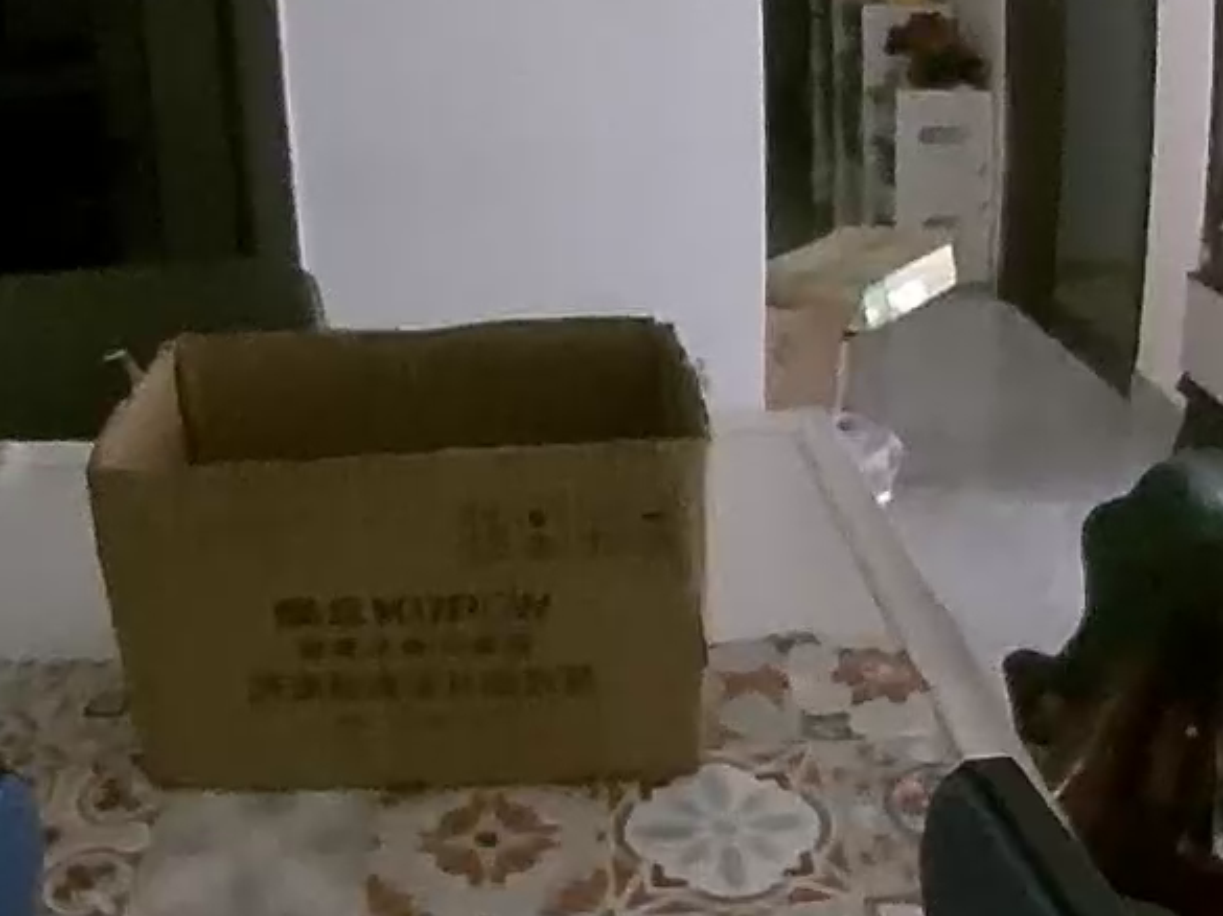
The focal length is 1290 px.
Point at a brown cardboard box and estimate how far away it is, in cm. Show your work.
Location: (375, 557)
Edges: (103, 565), (703, 546)
Apparent span = √((703 − 103)² + (565 − 546)²) = 600 px
True span ≈ 22.6 cm
Depth = focal length × true span ÷ apparent span = 1290 × 22.6 ÷ 600 = 48.6 cm
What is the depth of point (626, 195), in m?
1.609
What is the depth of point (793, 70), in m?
4.058
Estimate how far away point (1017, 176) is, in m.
3.440
